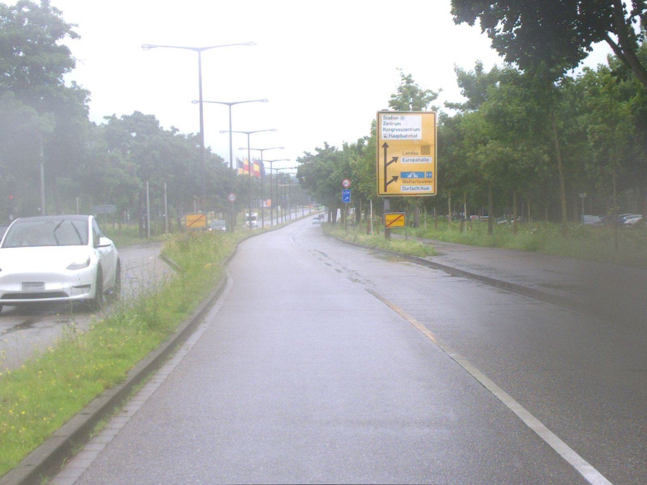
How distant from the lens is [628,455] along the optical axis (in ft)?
29.3

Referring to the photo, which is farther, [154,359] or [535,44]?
[535,44]

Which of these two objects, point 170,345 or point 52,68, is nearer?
point 170,345

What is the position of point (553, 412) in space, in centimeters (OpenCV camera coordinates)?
(182, 134, 1095)

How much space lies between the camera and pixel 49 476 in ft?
25.0

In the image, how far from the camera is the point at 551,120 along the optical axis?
5066cm

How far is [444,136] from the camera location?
69.5m

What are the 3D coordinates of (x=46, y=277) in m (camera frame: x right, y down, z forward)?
(-4.44, 0.56, 22.22)

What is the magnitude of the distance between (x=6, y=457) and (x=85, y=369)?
368 cm

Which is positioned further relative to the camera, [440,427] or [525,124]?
[525,124]

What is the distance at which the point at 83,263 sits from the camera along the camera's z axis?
73.8 ft

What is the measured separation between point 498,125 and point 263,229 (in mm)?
11762

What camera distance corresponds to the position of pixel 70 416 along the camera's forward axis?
9.36 metres

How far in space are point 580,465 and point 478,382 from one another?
423 cm

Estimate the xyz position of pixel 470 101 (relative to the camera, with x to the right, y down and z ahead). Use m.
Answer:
(7.43, -7.08, 69.79)

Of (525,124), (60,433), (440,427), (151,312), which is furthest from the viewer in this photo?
(525,124)

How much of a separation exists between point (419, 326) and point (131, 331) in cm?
541

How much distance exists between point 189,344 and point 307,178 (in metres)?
54.4

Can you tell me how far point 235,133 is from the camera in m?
62.8

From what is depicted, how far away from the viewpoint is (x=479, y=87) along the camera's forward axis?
70085 millimetres

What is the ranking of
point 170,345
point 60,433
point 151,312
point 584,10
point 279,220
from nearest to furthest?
point 60,433, point 170,345, point 151,312, point 584,10, point 279,220

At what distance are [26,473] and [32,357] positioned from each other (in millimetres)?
4568

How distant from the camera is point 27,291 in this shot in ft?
73.3
